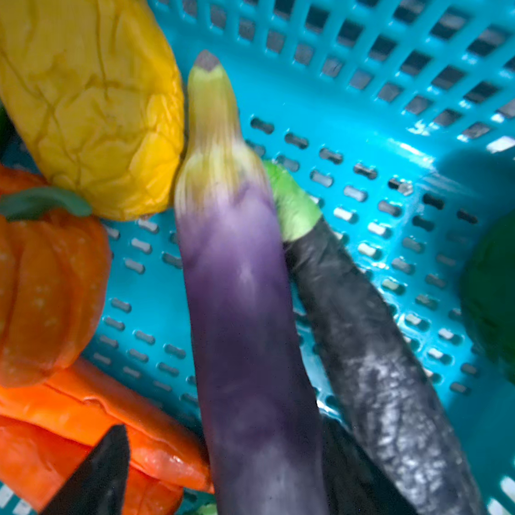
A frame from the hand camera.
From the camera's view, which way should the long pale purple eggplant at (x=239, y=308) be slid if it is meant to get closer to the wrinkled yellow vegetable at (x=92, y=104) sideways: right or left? left
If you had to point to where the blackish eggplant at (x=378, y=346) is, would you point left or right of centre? right
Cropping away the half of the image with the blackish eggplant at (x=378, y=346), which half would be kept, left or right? left
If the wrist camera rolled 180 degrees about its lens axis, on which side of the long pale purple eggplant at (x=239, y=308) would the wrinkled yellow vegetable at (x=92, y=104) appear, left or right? right
